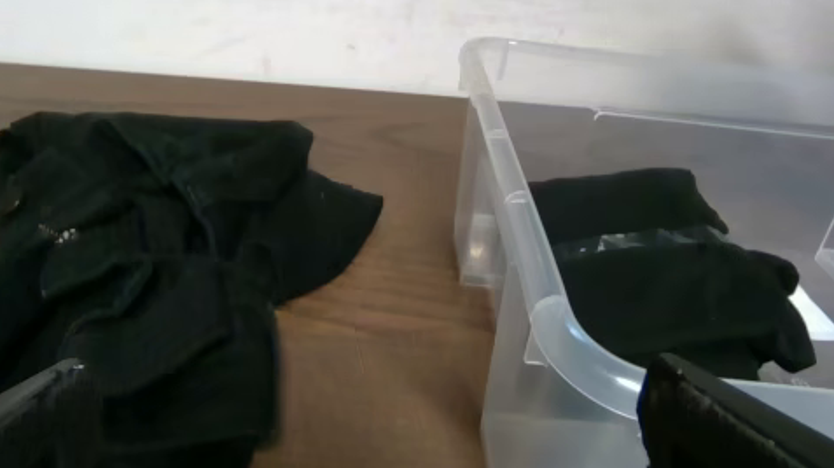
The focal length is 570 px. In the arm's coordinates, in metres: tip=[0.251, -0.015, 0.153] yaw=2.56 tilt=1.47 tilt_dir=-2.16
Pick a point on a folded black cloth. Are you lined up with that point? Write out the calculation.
Folded black cloth: at (670, 282)
Spot straight below the gripper: below the image
Gap right in the image ≈ 0.173 m
Gap up in the image ≈ 0.159 m
Image right, in the arm's axes = (cos(yaw), sin(yaw)) = (cos(2.56), sin(2.56)) = (-0.836, 0.549)
Image up, in the arm's axes = (-sin(yaw), cos(yaw)) = (-0.549, -0.836)
Move = gap right * image right + gap up * image up = 0.173 * (-0.836, 0.549) + 0.159 * (-0.549, -0.836) = (-0.232, -0.038) m
Target = tip + move = (0.251, -0.015) + (-0.232, -0.038) = (0.019, -0.053) m
Length of the move = sqrt((-0.232)^2 + (-0.038)^2) = 0.235 m
Lined up (within 0.02 m)? 0.235 >= 0.02, so no
